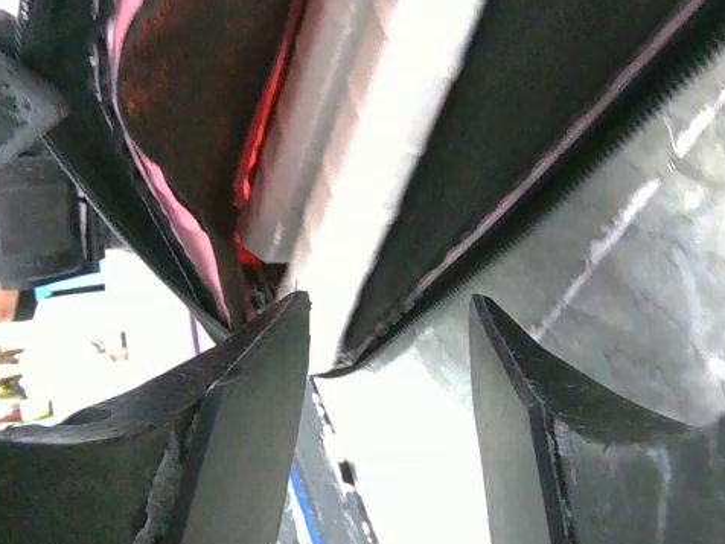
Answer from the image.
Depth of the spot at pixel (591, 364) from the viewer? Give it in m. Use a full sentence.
From where the picture was taken, the spot at pixel (591, 364) is about 0.132 meters away.
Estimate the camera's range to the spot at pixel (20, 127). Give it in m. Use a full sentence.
The z-distance from the camera to the spot at pixel (20, 127) is 0.091 meters.
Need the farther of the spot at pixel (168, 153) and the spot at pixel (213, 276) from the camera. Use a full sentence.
Ranking the spot at pixel (168, 153) and the spot at pixel (213, 276) by depth, the farther comes out as the spot at pixel (213, 276).
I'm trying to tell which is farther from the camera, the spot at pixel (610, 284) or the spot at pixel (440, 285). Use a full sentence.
Of the spot at pixel (610, 284) and the spot at pixel (440, 285), the one farther from the camera is the spot at pixel (440, 285).
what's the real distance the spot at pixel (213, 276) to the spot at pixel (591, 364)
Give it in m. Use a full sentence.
The spot at pixel (213, 276) and the spot at pixel (591, 364) sit about 0.093 meters from each other.
